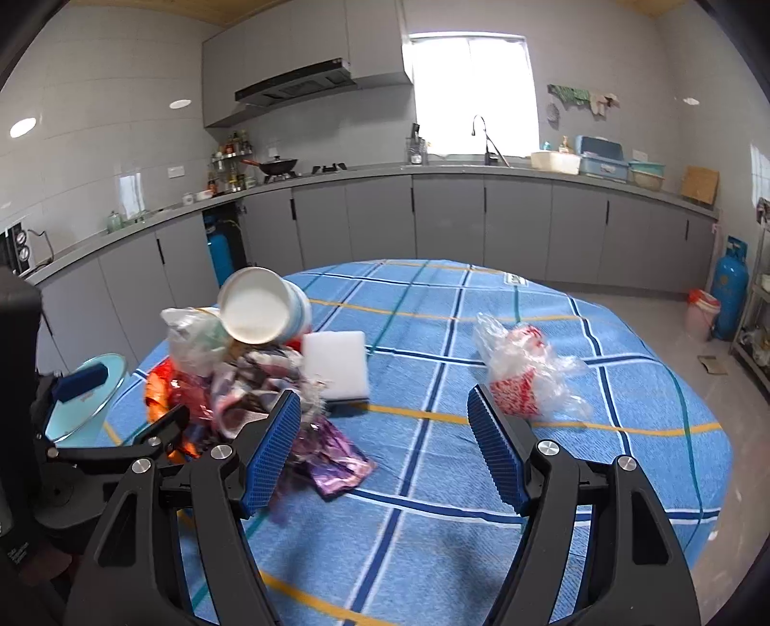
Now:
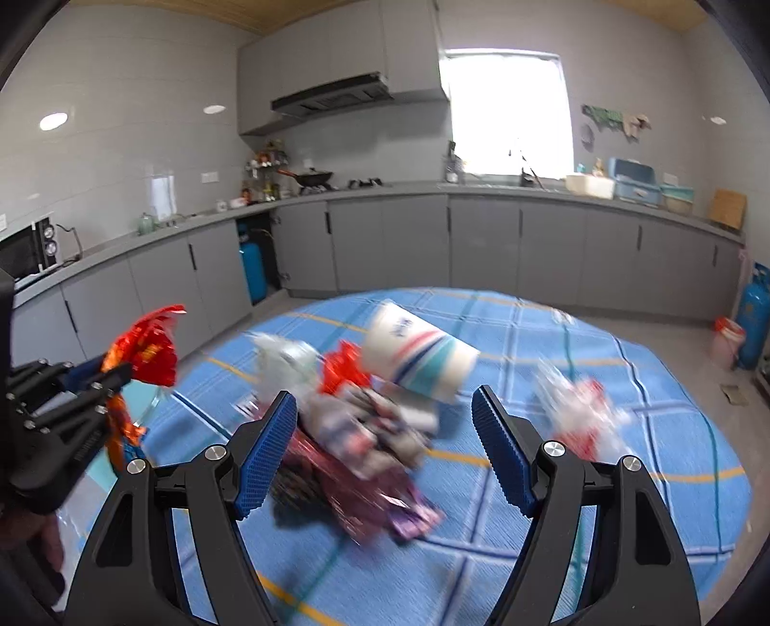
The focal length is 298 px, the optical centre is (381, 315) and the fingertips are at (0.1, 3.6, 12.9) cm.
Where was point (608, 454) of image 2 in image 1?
[550, 401]
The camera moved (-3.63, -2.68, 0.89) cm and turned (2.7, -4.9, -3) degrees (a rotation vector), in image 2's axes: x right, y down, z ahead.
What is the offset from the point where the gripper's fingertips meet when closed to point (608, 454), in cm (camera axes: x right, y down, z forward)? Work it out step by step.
Same point in image 1: (550, 401)
Lens distortion: too large to triangulate
Depth ≈ 14.2 cm
Right of the camera ≈ 15.6 cm
Down from the camera ≈ 9.5 cm
Offset = (right, down, depth) − fingertips = (15.6, 9.5, 14.2) − (0.1, 3.6, 12.9) = (15.5, 5.9, 1.3) cm
Would closing now pinch that exact spot? no
